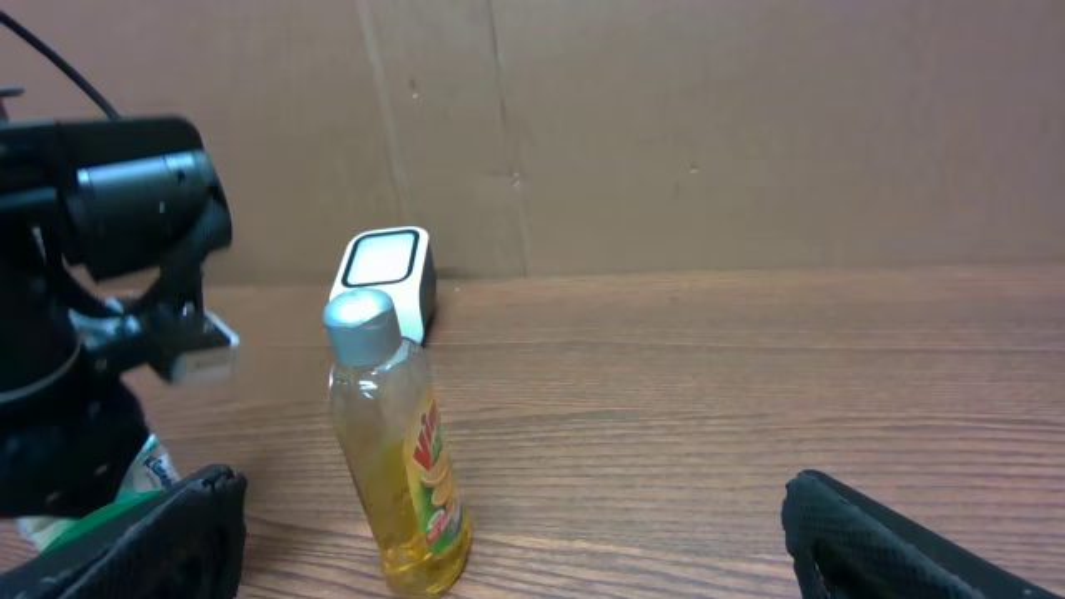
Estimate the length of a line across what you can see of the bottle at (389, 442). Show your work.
Real span ~ 4.6 cm
Edges: (345, 454), (442, 429)
Apparent span = sqrt((442 - 345)**2 + (454 - 429)**2) = 100 px
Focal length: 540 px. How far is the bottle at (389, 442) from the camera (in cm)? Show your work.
Depth = focal length * real span / apparent span = 540 * 4.6 / 100 = 24.8 cm
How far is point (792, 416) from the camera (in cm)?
37.3
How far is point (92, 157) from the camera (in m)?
0.233
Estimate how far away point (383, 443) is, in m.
0.243
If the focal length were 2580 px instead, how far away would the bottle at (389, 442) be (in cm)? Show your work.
Depth = focal length * real span / apparent span = 2580 * 4.6 / 100 = 118.7 cm
